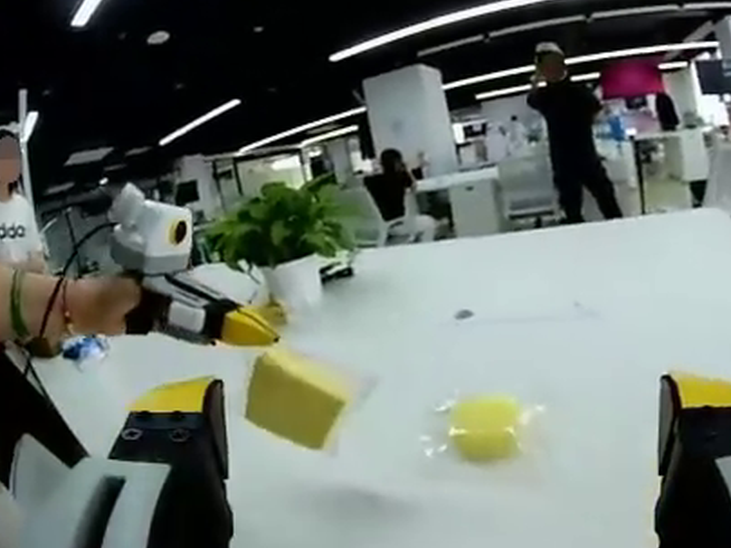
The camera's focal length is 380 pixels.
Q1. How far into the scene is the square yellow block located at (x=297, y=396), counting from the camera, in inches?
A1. 12.7 in, roughly.

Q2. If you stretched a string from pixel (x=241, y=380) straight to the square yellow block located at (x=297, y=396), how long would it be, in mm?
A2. The distance is about 394 mm.

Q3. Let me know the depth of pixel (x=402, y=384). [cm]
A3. About 54.4 cm from the camera.

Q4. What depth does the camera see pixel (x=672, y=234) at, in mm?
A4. Estimated at 734 mm.

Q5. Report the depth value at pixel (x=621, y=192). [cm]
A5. 265.9 cm or so.

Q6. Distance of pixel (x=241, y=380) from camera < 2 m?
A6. Yes

